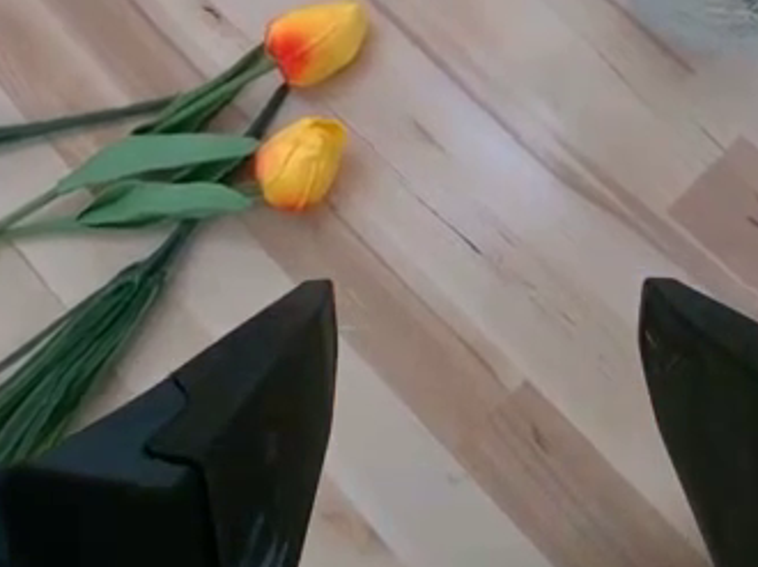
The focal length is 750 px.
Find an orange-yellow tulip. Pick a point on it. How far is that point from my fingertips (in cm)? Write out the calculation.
Where the fingertips would meet: pixel (492, 312), depth ≈ 10.9 cm
Orange-yellow tulip: pixel (297, 161), depth ≈ 29.9 cm
Ahead = object depth − fingertip depth = 29.9 − 10.9 = 19.0 cm
Right of the fingertips ≈ -6.0 cm
Down from the fingertips ≈ -2.8 cm
Distance = √(ahead² + right² + down²) = √(19.0² + (-6.0)² + (-2.8)²) = 20.1 cm
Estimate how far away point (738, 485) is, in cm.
7.9
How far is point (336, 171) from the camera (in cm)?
33.0
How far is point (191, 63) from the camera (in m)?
0.353
